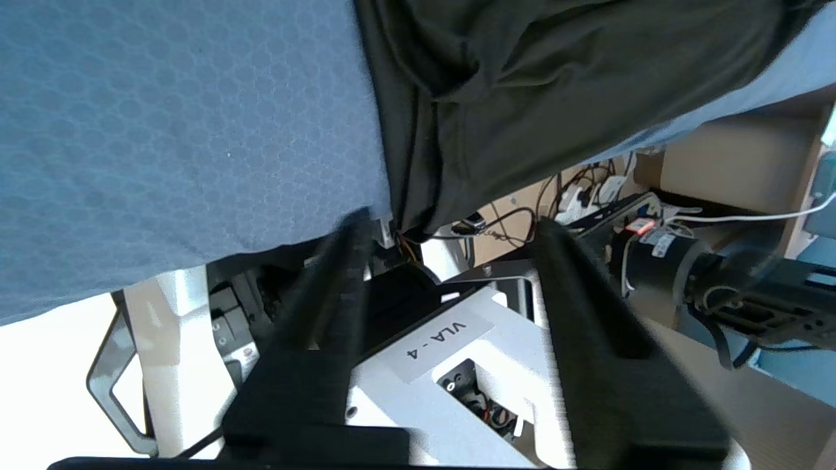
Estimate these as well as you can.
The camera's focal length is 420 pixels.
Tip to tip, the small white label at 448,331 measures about 93 millimetres.
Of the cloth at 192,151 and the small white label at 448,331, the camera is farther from the small white label.
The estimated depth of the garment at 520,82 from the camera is 214 millimetres.
